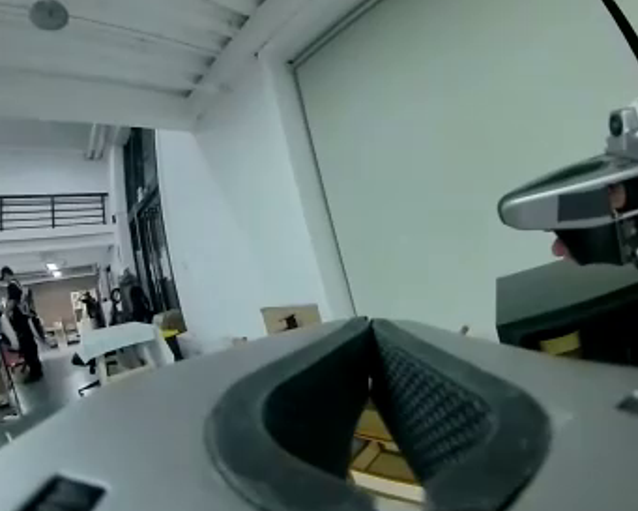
> Is pixel (285, 77) less than 1.1 m out from the lens?
A: No B: Yes
A: No
> depth check: pixel (300, 32) vs the black fridge located at (612, 328), which is farther
A: the black fridge located at (612, 328) B: pixel (300, 32)
B: pixel (300, 32)
> How far is pixel (165, 8) from the black fridge located at (612, 328)?
A: 5.06 m B: 2.54 m
B: 2.54 m
> What depth would a depth sensor at the camera report for pixel (165, 8)?
A: 1.29 m B: 0.81 m
A: 1.29 m
> how far away is pixel (406, 253) from the camera in this shot
A: 0.29 m B: 0.85 m C: 1.44 m D: 0.50 m
C: 1.44 m
> What's the as-the-crow-flies distance from pixel (300, 32) to pixel (610, 309)?
A: 0.98 m B: 2.02 m C: 0.23 m D: 0.47 m
B: 2.02 m
> Tell me the distance between pixel (285, 77) and pixel (159, 186).
A: 2.49 m B: 4.77 m C: 9.14 m
A: 2.49 m
